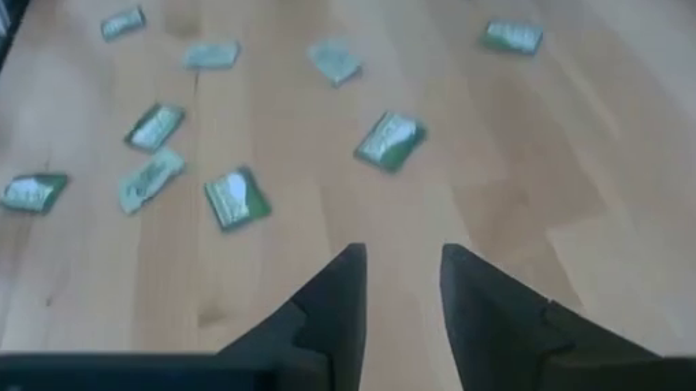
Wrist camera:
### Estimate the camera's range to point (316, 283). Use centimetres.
Close to 8.3 centimetres.

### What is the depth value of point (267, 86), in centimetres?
Roughly 41.8 centimetres.

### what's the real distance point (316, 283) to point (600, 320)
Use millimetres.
Just about 233 millimetres.

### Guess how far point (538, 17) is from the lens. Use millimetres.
It's 417 millimetres away.

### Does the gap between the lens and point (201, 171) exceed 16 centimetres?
yes

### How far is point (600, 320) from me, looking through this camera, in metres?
Close to 0.250 metres.

